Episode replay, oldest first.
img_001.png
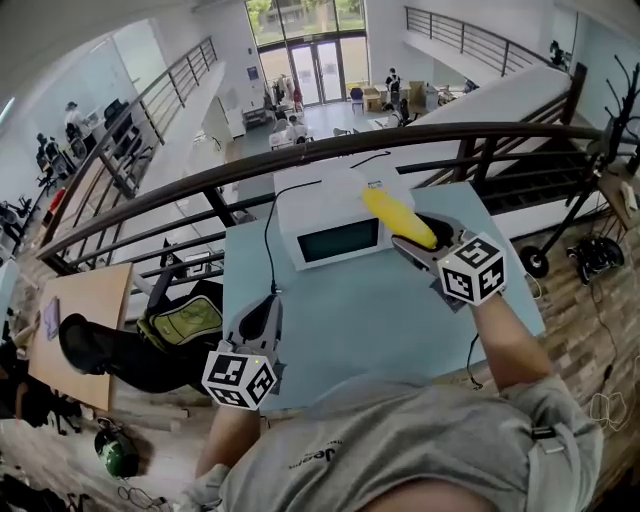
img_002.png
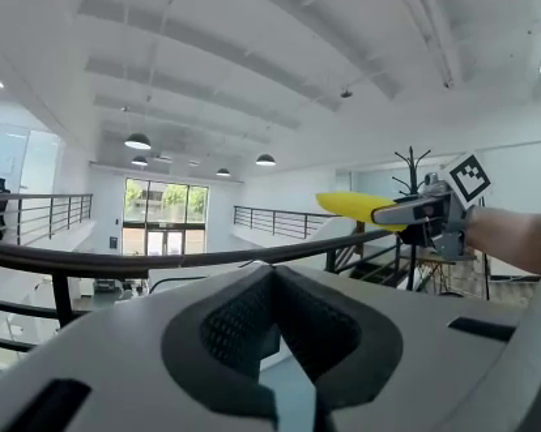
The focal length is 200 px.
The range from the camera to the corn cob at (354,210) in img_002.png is 0.31 m.
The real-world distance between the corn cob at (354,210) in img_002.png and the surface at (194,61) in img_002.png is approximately 4.06 m.
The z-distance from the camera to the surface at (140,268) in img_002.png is 0.65 m.
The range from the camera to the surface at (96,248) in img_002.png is 5.66 m.
